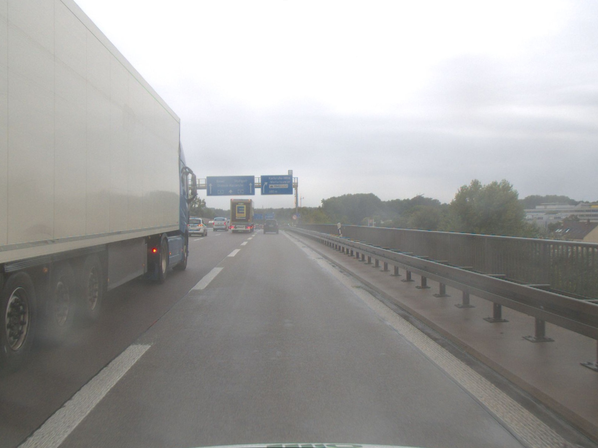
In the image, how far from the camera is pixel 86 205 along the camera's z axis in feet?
25.0

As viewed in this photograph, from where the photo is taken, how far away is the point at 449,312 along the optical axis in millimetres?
8740

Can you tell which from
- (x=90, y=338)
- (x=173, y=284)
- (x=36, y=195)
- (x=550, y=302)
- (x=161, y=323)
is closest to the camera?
(x=36, y=195)

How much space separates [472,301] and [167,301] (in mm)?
5112

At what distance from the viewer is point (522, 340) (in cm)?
679

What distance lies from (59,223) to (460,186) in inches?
2538

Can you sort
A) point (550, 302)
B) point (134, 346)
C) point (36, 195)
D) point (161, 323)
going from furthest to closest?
point (161, 323)
point (134, 346)
point (550, 302)
point (36, 195)

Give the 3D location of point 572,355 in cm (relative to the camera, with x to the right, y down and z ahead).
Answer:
(267, 123, 600)

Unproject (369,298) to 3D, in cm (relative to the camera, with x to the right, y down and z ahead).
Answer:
(129, 129, 1104)

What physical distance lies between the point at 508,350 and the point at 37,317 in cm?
497

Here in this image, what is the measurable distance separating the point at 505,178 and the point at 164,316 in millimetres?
63054

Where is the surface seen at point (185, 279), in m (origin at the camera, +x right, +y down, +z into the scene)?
(-2.69, 1.26, 14.26)

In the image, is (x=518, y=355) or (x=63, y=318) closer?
(x=518, y=355)

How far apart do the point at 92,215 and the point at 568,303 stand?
5725 mm

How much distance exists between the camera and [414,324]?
332 inches

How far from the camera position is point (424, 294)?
10.7m

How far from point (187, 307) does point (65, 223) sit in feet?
11.4

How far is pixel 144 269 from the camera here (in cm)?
1254

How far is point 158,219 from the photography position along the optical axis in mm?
12792

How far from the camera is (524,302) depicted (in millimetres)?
6702

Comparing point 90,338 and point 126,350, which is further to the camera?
point 90,338

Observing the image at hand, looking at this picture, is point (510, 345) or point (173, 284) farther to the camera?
point (173, 284)

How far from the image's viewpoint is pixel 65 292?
735 centimetres
